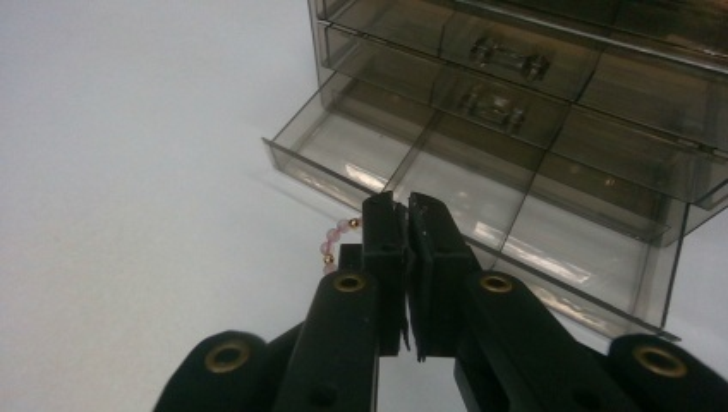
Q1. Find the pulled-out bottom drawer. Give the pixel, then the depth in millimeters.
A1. <361, 162>, 252 mm

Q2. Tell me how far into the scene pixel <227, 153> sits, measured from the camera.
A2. 258 mm

